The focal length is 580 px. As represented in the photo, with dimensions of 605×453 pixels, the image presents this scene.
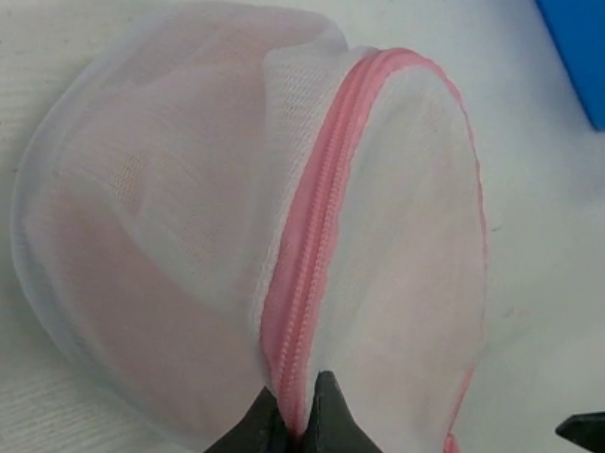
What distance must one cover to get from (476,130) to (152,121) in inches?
9.88

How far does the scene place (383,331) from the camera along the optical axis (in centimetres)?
18.5

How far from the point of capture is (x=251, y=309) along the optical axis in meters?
0.10

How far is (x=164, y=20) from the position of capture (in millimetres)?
249

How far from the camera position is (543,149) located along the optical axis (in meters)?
0.40

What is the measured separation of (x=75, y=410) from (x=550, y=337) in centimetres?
32.4

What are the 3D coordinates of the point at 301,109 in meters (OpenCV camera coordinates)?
(0.000, -0.023, 0.119)

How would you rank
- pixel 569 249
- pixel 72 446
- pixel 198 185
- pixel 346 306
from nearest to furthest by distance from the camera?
1. pixel 198 185
2. pixel 346 306
3. pixel 72 446
4. pixel 569 249

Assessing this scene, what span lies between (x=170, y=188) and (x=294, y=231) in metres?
0.05

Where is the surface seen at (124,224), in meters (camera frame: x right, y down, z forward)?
(-0.046, 0.000, 0.155)

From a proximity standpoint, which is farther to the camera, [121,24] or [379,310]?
[121,24]

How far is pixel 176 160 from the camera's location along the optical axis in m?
0.15

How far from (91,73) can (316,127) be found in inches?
5.61

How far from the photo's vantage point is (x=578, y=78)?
0.41 metres

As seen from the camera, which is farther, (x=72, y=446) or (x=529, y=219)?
(x=529, y=219)

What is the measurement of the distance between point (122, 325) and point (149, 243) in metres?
0.03

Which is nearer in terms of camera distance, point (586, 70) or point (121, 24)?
point (121, 24)

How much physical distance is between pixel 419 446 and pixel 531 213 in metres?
0.24

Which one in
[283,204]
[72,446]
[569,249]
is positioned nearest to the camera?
[283,204]

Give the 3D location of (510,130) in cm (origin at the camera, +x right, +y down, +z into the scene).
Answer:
(13.9, -6.4, 38.4)

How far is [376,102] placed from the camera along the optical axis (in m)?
0.13

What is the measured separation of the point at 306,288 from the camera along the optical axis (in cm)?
10.3

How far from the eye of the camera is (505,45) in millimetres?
383
